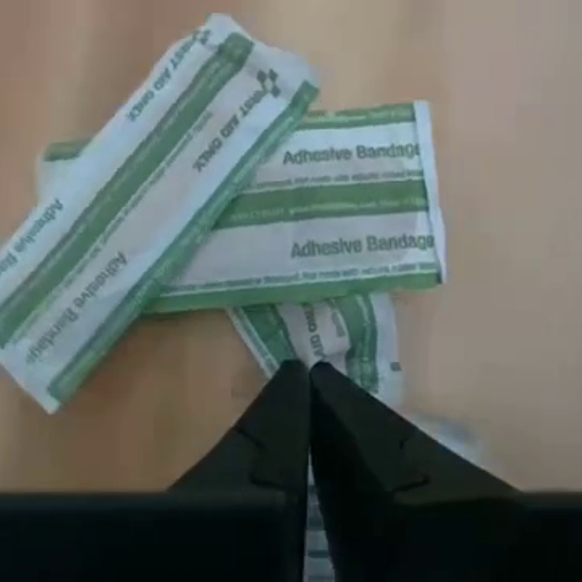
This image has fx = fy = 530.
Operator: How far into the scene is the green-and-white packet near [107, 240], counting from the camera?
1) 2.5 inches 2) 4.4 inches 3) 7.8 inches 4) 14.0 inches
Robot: 2
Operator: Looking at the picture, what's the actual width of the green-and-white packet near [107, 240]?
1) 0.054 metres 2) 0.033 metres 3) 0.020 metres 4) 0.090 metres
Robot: 2
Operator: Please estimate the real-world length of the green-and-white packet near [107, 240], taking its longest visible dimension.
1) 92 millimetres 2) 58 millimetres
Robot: 1
